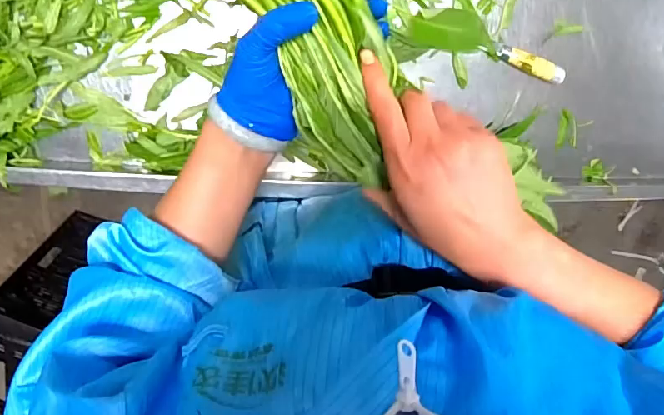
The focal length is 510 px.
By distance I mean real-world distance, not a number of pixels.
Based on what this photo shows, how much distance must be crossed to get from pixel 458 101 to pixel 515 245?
1.086 ft

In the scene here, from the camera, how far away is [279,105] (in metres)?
0.361

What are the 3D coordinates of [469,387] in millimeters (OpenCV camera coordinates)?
(67, 89, 233)

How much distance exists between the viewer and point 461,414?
0.217 metres

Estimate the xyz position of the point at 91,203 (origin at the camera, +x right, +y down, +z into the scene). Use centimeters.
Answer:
(-67.3, 0.3, 133.2)

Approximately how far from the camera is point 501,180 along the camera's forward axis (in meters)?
0.327

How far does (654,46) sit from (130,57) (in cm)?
72.9

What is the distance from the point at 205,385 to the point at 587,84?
0.629 meters

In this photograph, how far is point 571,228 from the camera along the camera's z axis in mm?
1583

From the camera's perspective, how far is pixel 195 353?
286 mm

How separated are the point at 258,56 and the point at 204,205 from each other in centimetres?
12.1

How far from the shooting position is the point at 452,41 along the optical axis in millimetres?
376

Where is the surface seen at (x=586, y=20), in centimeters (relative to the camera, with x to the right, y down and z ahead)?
(35.4, -24.3, 60.4)

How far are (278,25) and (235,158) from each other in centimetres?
11.2

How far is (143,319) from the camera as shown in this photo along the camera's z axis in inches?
13.84

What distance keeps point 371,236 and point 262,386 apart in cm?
18.0

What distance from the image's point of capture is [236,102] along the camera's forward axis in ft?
1.182

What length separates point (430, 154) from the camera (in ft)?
1.037
